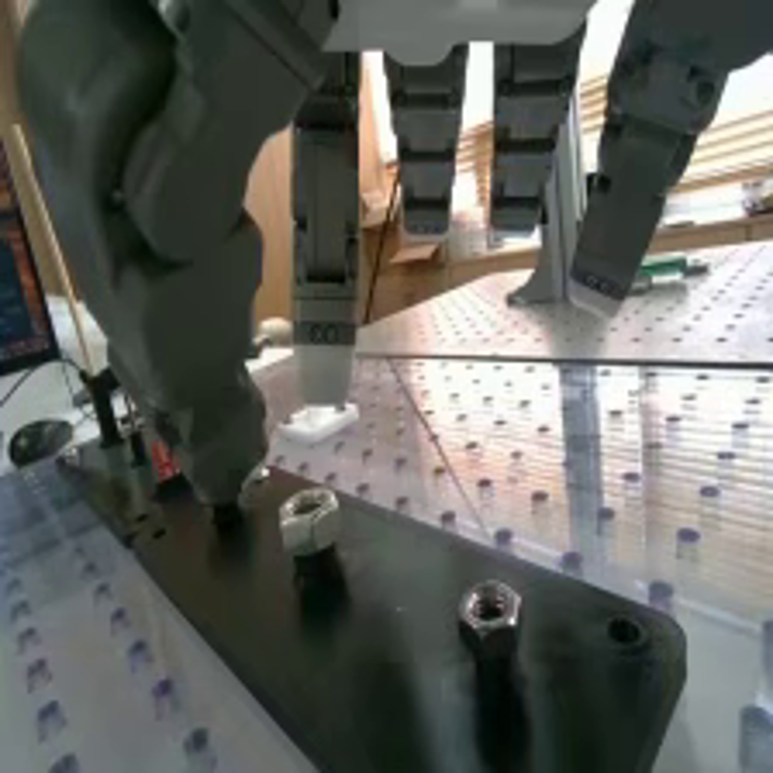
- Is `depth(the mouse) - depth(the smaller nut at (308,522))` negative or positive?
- positive
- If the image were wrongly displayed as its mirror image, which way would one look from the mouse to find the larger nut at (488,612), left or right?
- left
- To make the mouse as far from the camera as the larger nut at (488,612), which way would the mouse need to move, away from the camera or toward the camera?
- toward the camera
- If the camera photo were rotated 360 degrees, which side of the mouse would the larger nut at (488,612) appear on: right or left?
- right
